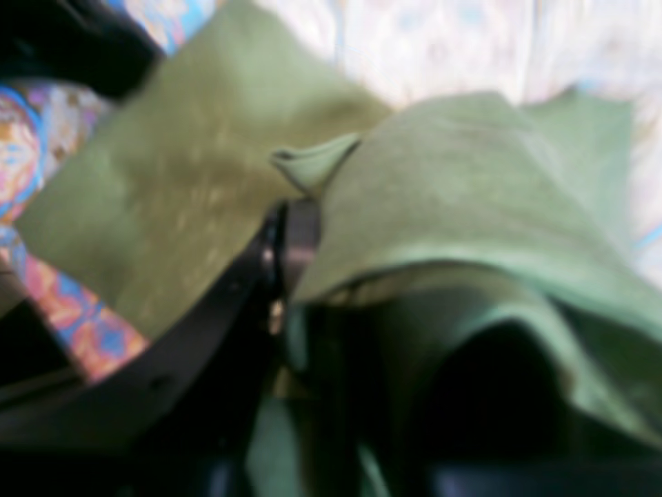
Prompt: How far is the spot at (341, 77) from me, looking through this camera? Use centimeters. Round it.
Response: 20 cm

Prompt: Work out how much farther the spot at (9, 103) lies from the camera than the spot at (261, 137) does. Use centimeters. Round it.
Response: 3 cm

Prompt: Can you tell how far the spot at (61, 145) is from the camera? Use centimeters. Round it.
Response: 21 cm

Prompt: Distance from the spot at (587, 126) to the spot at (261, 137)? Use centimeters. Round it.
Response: 16 cm

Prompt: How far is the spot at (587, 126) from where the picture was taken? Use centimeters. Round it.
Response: 19 cm

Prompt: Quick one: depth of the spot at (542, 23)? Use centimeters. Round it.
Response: 20 cm

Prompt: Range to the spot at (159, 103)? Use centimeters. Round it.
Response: 19 cm

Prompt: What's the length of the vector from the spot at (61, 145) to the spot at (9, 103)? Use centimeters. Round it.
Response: 4 cm

